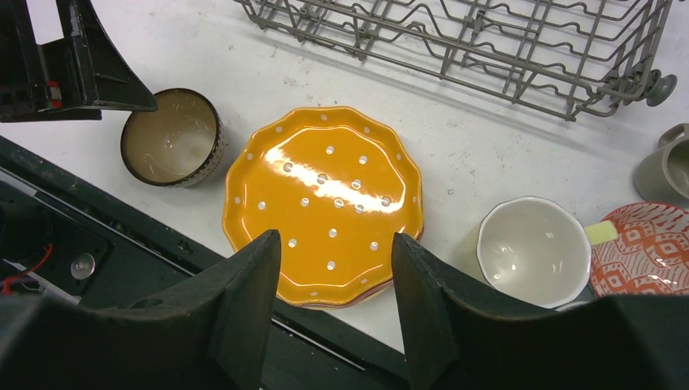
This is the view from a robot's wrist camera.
Q1. Would pushing the grey mug at (661, 174) toward the gripper mean moving it leftward in the camera's view?
A. no
B. yes
A1. B

Q2. From which side of the photo should a sideways-moving cover start so that the grey mug at (661, 174) stays visible longer than the pale mug at (535, 240), left or right?
A. left
B. right
A2. A

Q3. If a plan requires the pale mug at (535, 240) to be left of the gripper in the camera view, is that requirement met?
A. yes
B. no
A3. B

